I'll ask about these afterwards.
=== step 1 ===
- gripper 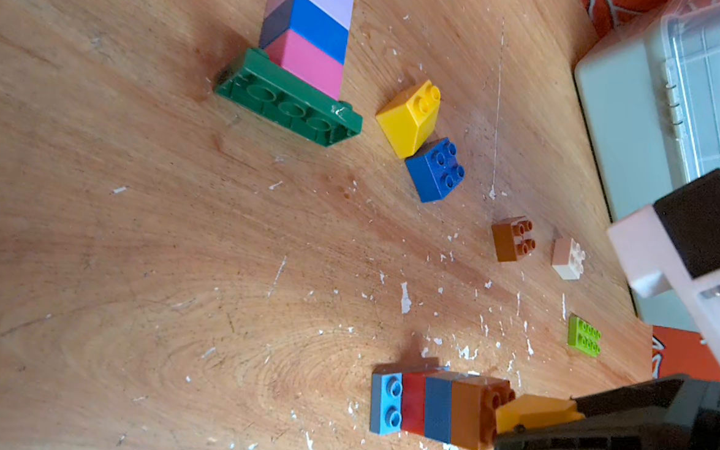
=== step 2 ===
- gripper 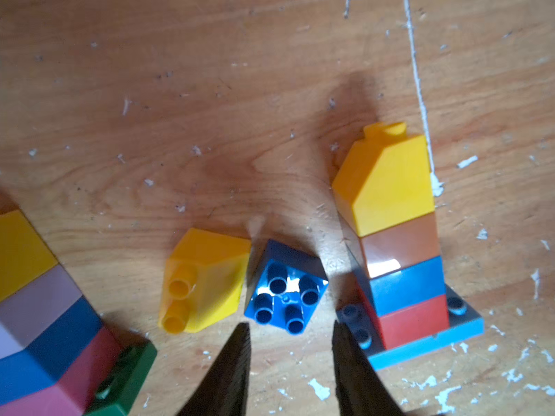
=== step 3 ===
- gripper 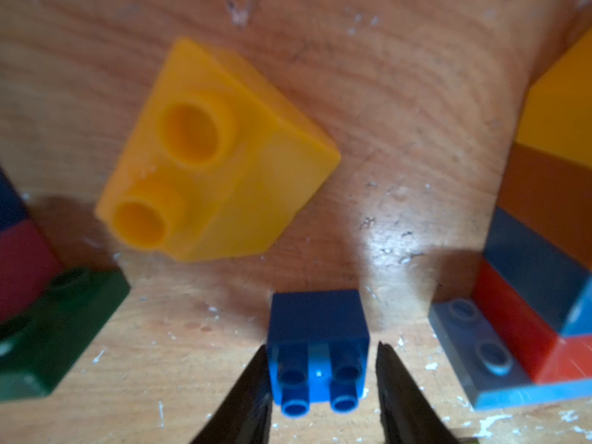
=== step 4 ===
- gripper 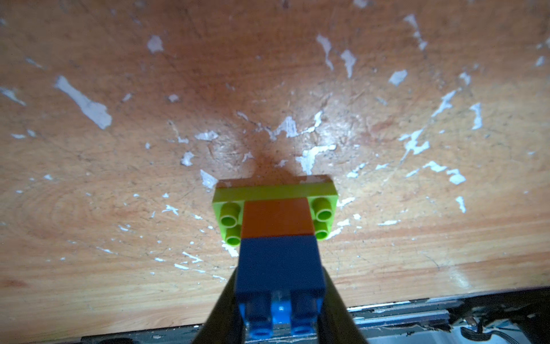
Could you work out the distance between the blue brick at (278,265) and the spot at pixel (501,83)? approximately 11.3 cm
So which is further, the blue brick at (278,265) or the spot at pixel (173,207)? the spot at pixel (173,207)
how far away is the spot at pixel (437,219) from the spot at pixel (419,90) approximately 9.4 cm
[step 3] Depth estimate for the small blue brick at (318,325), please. approximately 7.9 cm
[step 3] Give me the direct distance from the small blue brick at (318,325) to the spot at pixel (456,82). approximately 7.5 cm
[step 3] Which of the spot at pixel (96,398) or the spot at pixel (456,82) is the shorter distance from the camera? the spot at pixel (456,82)
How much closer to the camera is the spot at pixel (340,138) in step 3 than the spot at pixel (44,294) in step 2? 4.6 cm
